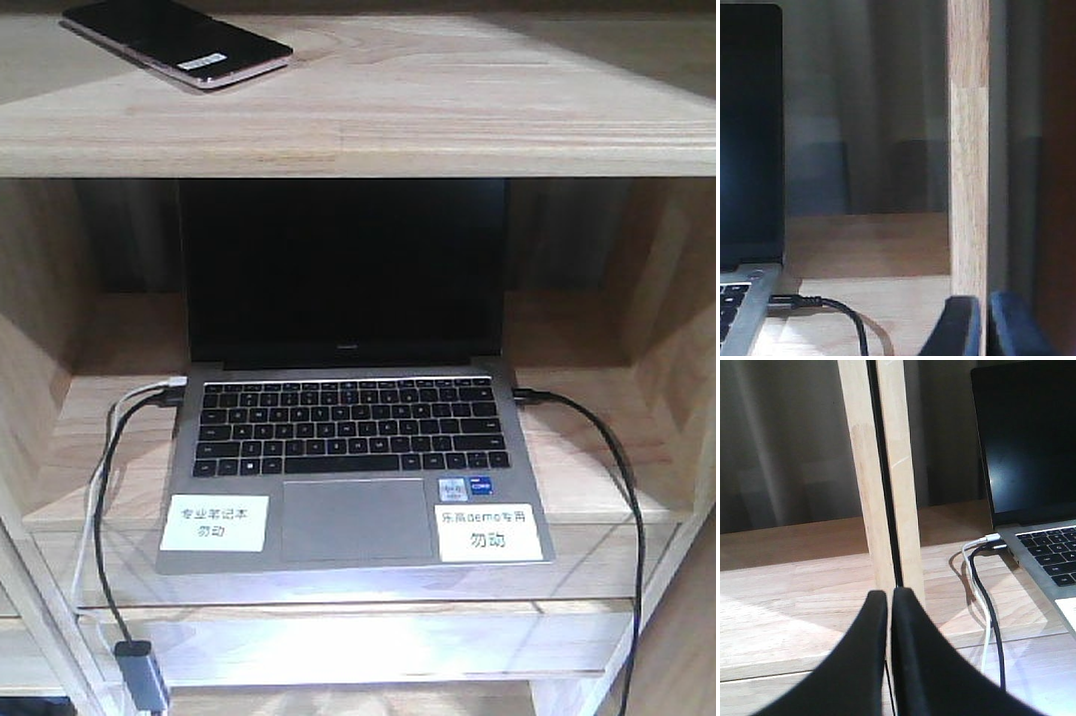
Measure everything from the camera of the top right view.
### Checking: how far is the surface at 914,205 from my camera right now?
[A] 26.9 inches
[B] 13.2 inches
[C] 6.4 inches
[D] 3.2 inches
A

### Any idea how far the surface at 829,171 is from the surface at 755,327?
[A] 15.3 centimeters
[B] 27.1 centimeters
B

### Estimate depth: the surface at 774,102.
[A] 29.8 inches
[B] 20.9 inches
B

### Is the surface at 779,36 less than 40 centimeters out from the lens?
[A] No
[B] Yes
A

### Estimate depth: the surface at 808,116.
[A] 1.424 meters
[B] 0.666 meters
B

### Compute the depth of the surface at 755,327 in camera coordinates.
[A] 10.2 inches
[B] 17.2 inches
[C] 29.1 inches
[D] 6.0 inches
B

